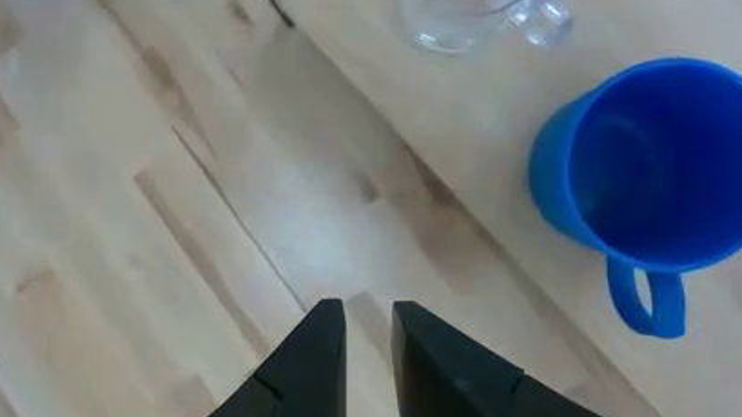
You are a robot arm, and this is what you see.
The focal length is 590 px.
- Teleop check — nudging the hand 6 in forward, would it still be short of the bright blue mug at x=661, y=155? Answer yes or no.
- yes
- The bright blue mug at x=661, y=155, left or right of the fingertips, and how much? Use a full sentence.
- With respect to the gripper tips, the lateral displacement of the bright blue mug at x=661, y=155 is 16.7 cm to the right.
